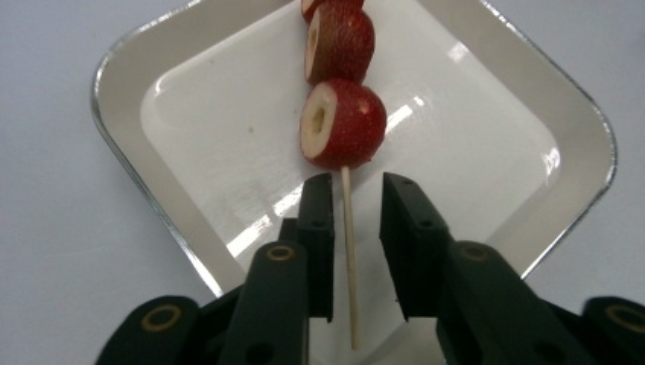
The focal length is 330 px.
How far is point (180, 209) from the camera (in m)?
0.111
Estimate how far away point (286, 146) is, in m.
0.127
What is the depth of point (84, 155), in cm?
12.1
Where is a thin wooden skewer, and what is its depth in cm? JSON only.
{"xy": [346, 169], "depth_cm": 9.5}
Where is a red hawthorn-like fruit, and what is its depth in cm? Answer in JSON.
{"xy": [343, 122], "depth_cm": 10.0}
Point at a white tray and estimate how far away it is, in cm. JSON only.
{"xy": [501, 137], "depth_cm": 13.8}
